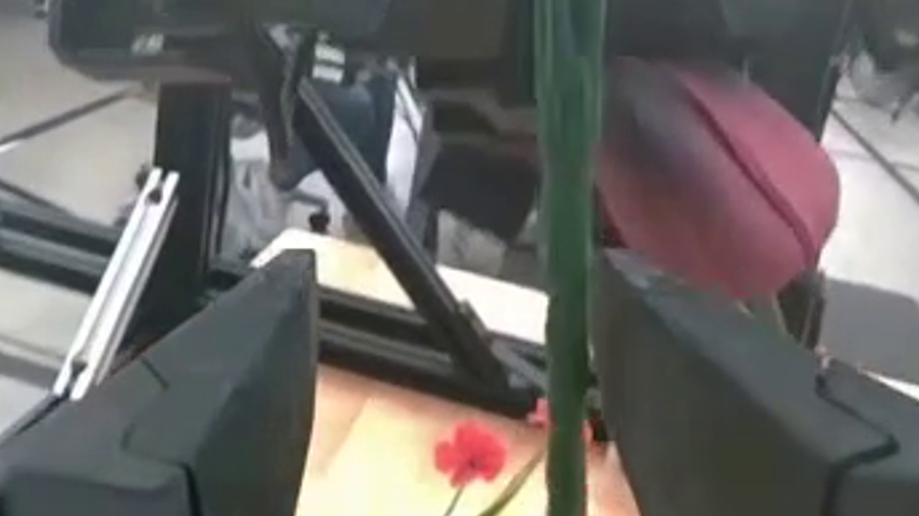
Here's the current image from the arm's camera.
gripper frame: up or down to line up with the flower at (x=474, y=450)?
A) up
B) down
B) down
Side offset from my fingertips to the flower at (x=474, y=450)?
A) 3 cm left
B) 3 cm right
B) 3 cm right
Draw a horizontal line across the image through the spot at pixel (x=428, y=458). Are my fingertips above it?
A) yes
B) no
A) yes
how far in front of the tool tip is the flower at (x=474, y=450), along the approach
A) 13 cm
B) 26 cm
B) 26 cm
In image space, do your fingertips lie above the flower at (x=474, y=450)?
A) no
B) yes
B) yes
